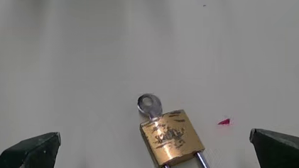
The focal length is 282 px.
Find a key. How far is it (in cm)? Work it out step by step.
Location: (148, 105)
Opposite edges: (138, 109), (160, 102)
Apparent size = √((160 - 138)² + (109 - 102)²) = 23 px
Actual size ≈ 1.3 cm
Depth = focal length × actual size / apparent size = 282 × 1.3 / 23 = 15.9 cm
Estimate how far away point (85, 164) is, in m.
0.136
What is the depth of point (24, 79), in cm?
16.6
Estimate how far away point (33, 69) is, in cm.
16.9
